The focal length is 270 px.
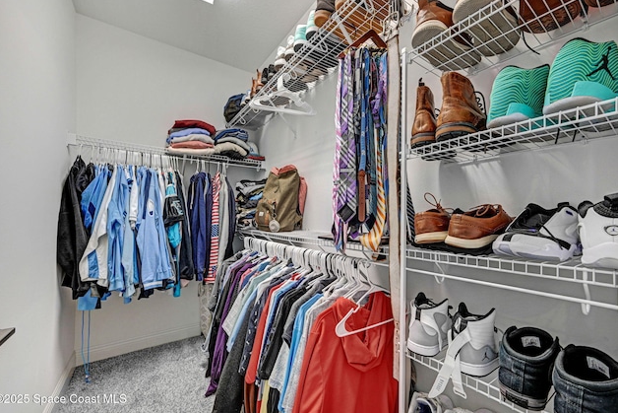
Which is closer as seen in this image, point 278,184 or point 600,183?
point 600,183

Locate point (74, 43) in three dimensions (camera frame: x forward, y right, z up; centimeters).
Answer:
(208, -180, 124)

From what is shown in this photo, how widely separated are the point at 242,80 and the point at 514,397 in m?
3.13

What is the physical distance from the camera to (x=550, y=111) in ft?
2.02

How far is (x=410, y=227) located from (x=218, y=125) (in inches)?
93.5

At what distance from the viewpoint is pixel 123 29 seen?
2306mm

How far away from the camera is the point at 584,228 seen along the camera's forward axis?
60 centimetres

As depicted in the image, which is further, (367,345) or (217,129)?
(217,129)

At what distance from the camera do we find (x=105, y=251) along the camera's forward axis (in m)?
1.82

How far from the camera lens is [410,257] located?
968 millimetres

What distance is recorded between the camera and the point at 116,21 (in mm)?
2208

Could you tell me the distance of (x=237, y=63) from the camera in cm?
278

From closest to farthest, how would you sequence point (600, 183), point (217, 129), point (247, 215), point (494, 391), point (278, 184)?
point (600, 183)
point (494, 391)
point (278, 184)
point (247, 215)
point (217, 129)

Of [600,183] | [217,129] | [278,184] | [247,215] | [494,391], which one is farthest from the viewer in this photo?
[217,129]

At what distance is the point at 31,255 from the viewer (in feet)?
4.25

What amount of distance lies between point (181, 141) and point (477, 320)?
232cm

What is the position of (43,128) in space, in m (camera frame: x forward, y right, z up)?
(1.42, -1.39, 0.41)

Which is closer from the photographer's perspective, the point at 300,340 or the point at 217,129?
the point at 300,340

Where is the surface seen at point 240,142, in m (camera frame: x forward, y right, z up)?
(2.44, -0.61, 0.57)

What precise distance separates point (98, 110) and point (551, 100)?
280 centimetres

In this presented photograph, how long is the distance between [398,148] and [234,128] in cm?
191

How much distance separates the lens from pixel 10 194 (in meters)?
1.07

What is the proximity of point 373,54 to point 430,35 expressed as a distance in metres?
0.28
